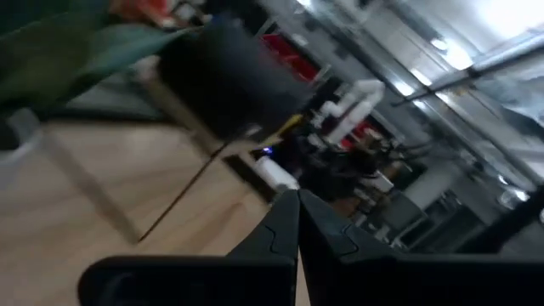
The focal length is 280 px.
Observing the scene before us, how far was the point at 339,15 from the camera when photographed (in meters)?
3.58

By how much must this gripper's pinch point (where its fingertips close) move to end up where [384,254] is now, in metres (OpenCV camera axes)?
(0.013, 0.002, -0.051)

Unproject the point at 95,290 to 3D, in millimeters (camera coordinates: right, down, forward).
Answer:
(-23, 17, 34)

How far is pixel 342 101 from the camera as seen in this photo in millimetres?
2338

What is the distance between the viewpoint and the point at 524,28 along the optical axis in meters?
2.46

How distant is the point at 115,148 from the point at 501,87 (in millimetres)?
3796

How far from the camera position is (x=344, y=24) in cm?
359.2

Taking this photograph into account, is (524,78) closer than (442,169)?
Yes

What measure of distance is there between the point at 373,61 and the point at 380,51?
0.503 ft

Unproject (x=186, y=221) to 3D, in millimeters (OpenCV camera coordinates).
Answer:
(-132, 99, 415)

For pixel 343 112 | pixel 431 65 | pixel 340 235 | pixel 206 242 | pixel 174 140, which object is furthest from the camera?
pixel 431 65

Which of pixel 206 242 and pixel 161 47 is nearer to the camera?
pixel 161 47

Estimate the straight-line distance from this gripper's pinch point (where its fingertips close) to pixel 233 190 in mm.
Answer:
521

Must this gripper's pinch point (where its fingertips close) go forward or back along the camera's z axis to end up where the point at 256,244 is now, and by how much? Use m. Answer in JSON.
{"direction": "back", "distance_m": 0.046}

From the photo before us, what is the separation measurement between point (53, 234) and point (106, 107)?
0.26 metres

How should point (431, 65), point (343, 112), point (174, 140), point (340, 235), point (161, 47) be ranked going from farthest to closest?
point (431, 65), point (343, 112), point (174, 140), point (161, 47), point (340, 235)

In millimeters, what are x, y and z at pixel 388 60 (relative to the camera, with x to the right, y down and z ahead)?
(1526, -1272, 3669)

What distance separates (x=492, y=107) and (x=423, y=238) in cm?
186.3

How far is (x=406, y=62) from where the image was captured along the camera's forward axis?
3498mm

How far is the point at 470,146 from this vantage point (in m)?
3.61

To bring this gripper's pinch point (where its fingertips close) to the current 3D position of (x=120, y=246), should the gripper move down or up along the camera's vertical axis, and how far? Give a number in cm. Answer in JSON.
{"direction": "down", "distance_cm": 8.0}

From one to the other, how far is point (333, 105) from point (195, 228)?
6.990 feet

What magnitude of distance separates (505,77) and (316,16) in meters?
2.28

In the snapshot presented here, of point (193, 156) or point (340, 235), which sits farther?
point (193, 156)

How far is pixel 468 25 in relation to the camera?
275.3 cm

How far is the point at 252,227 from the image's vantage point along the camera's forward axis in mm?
553

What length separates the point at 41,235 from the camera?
0.25 m
